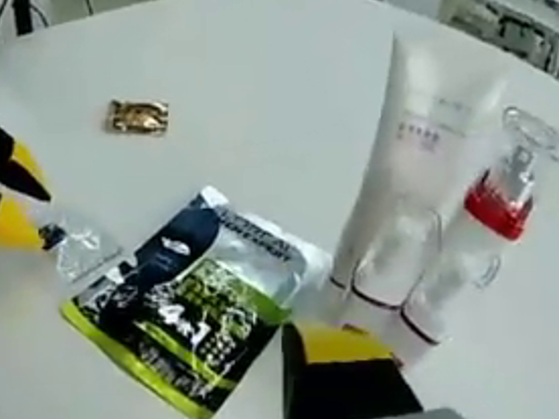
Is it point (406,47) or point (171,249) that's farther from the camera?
Point (171,249).
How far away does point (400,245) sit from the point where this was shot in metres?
0.184 meters.
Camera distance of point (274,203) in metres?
0.362 meters.
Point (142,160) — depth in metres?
0.367 meters.
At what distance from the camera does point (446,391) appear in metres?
0.259 meters.
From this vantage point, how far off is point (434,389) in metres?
0.259 meters.
